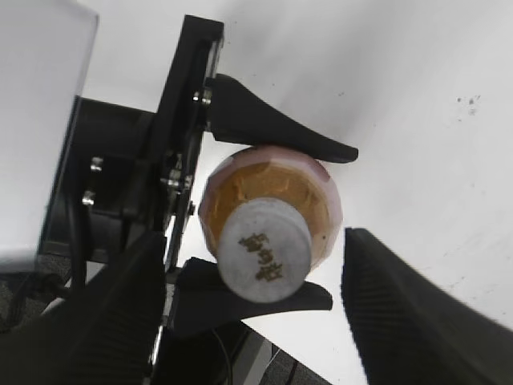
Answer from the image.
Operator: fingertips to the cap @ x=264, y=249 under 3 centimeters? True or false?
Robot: True
